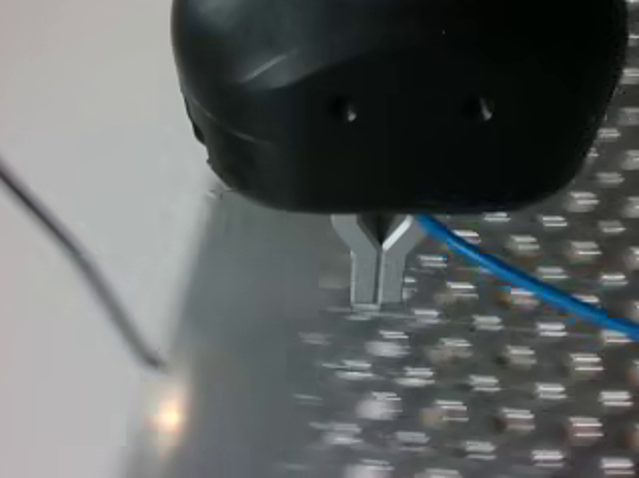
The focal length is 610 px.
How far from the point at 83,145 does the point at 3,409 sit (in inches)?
4.01

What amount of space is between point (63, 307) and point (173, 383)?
1.91 inches

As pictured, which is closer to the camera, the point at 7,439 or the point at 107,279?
the point at 7,439

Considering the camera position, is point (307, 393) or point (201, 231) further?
point (201, 231)

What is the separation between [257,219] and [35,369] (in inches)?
3.44

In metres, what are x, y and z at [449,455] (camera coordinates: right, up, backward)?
(0.039, -0.064, -0.179)

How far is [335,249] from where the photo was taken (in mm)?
211

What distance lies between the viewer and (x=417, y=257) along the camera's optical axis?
20.9 cm

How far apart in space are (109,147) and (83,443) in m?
0.11

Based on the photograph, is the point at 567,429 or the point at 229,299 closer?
the point at 567,429

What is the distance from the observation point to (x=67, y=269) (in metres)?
0.21

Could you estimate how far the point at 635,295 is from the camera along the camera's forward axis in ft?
0.66

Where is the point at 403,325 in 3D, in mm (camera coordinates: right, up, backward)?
(28, -28, -198)

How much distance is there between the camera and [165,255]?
0.706 feet

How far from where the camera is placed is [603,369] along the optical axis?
189 mm

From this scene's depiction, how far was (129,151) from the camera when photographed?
0.24m

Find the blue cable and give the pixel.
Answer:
(563,303)

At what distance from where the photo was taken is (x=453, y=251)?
209 mm
